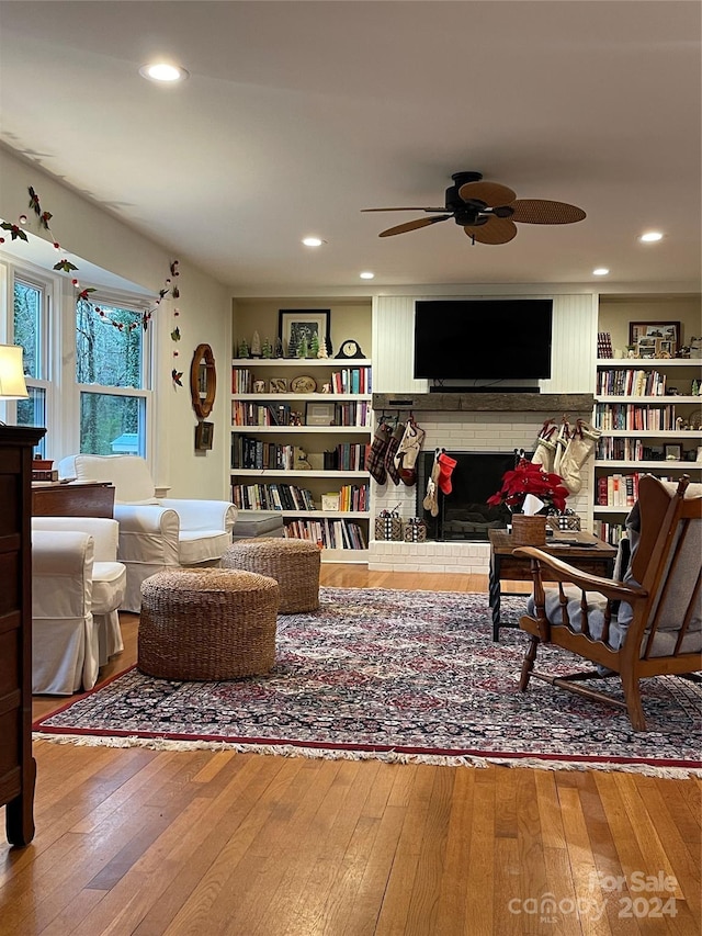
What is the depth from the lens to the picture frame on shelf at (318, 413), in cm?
810.2
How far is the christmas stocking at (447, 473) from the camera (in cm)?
741.4
